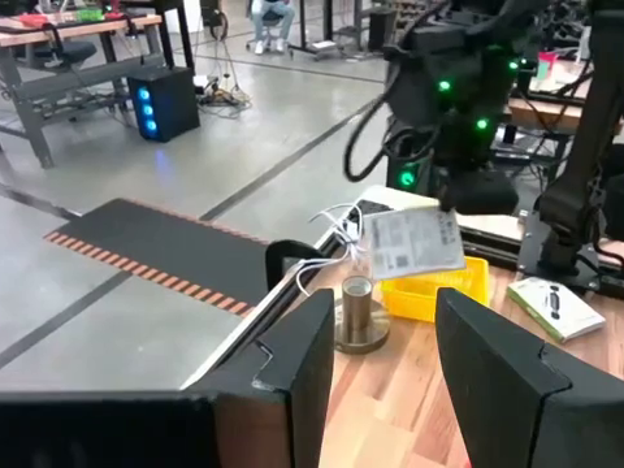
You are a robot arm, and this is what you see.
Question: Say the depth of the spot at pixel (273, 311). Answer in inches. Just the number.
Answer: 24.8

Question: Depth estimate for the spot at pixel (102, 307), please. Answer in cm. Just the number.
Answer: 201.7

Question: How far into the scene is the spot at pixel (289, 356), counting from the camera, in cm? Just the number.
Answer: 6.9

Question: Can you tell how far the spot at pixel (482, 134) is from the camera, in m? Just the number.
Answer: 0.375

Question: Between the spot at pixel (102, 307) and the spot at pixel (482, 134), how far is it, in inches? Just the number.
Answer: 79.8

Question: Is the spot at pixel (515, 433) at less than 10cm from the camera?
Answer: Yes.

